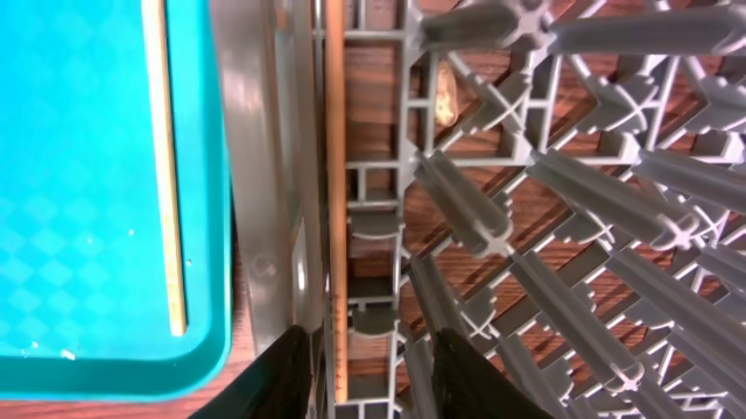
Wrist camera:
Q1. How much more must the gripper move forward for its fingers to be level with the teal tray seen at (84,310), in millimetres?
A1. 85 mm from the fingertips.

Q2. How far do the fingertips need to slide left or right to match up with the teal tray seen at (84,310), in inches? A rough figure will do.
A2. Probably 6 in to the left.

